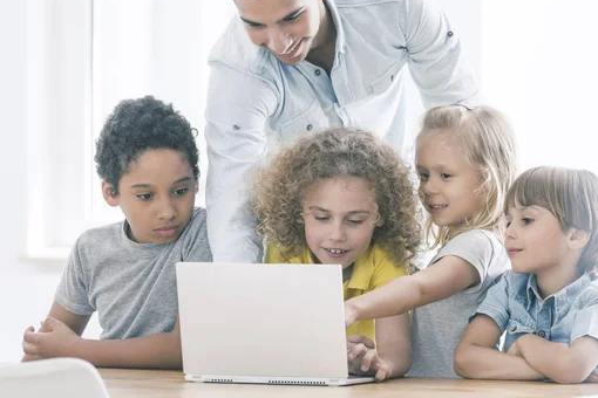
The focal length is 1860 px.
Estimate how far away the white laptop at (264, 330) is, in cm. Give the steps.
Opposite edges: (179, 323), (345, 324)
Actual size ≈ 27.2 cm
Size in the image = √((345 − 179)² + (324 − 323)²) = 166 px
Distance = focal length × actual size / size in the image = 1860 × 27.2 / 166 = 304.8 cm
